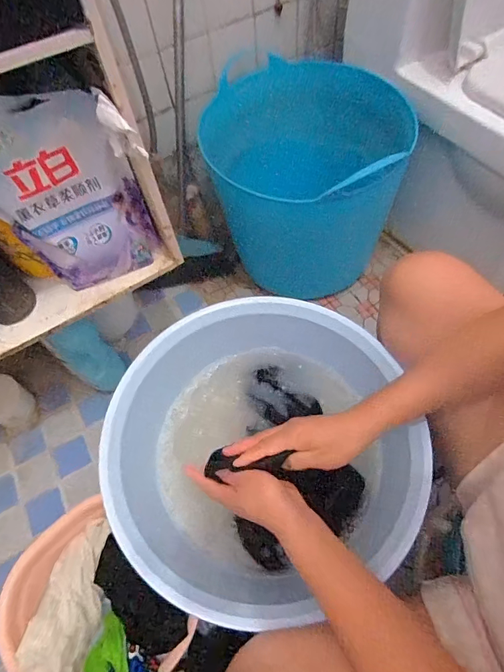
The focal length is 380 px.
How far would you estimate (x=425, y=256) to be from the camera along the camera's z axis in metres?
0.465

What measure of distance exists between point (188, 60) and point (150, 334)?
60.3cm

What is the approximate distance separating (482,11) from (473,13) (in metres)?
0.027

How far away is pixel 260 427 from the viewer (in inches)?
22.65

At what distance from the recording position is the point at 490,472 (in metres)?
0.434

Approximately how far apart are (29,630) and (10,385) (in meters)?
0.443

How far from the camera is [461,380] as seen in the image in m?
0.401

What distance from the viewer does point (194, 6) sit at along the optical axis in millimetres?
739

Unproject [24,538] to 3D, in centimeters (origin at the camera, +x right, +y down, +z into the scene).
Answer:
(-42.6, 37.8, 71.0)

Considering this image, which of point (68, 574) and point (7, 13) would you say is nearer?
point (7, 13)

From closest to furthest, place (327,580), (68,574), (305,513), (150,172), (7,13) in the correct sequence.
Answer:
(7,13) → (327,580) → (305,513) → (150,172) → (68,574)

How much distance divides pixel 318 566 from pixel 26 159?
1.699ft

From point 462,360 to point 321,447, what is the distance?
0.178m

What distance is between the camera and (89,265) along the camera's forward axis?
51.6 centimetres

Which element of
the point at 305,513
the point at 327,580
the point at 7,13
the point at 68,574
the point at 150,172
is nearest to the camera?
the point at 7,13

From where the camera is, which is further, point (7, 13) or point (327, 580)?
point (327, 580)

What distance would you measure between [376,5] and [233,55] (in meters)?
0.465

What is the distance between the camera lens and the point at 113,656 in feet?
1.664

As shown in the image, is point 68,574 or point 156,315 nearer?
point 68,574

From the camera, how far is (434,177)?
797 millimetres

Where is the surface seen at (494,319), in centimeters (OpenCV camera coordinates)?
(25.8, -1.7, 40.5)

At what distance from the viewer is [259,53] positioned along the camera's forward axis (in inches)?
34.29

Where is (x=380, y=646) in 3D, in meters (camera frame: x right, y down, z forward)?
(0.104, 0.251, 0.307)
